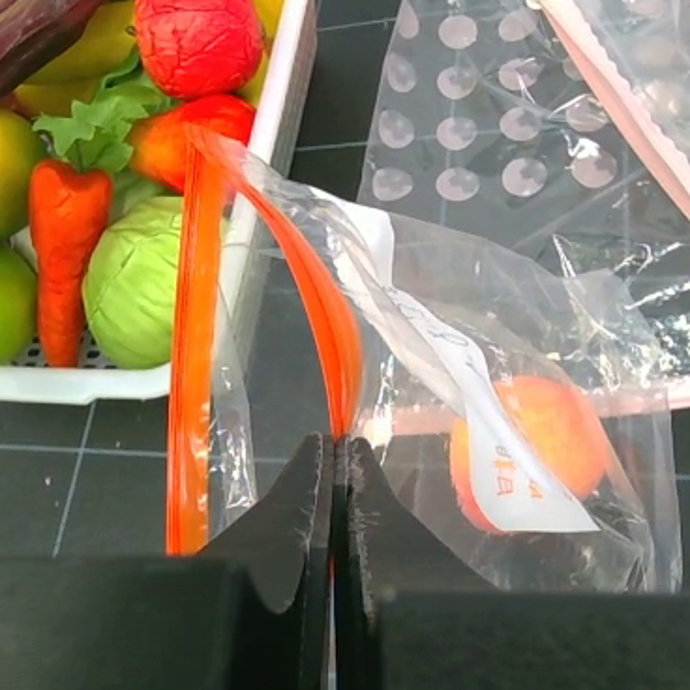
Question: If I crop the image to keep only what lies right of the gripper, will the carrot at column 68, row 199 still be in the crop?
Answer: no

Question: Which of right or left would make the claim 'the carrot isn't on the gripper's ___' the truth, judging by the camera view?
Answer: right

